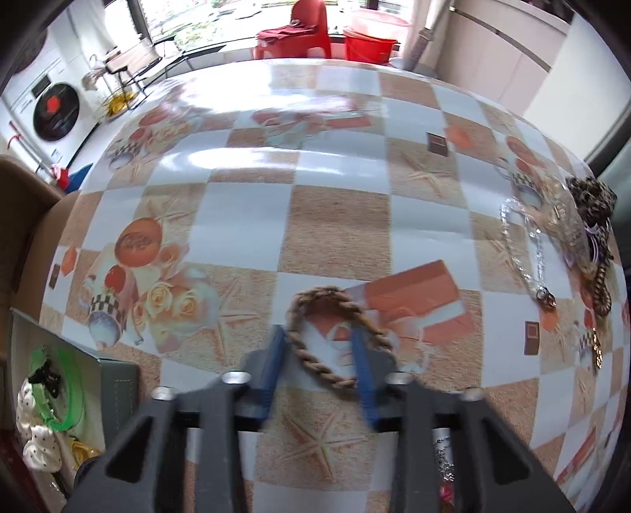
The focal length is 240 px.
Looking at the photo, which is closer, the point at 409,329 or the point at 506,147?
the point at 409,329

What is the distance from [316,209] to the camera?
15.5 cm

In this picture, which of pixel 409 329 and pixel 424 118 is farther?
pixel 424 118

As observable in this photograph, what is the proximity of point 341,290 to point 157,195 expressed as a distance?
0.163 metres

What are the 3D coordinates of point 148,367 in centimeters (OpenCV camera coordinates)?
(-10.8, 6.3, 11.8)

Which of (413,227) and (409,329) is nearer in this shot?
(409,329)

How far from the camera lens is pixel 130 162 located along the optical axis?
17.6 cm

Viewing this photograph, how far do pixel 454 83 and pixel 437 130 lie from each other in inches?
54.09

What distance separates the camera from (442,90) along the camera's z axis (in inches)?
8.12

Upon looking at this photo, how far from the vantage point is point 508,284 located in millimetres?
138

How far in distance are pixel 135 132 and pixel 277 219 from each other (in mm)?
236

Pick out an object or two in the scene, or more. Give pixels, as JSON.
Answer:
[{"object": "green bangle", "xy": [75, 399]}, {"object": "brown braided bracelet", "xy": [316, 296]}, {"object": "grey box", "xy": [114, 379]}]

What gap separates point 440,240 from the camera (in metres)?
0.148

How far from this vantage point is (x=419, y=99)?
19.6 centimetres

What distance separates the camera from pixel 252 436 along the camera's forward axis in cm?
10.8

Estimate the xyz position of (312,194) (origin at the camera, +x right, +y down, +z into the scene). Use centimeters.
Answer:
(-0.4, -5.1, 15.9)

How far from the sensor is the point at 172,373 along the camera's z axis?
118 mm

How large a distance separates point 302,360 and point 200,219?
0.115 metres
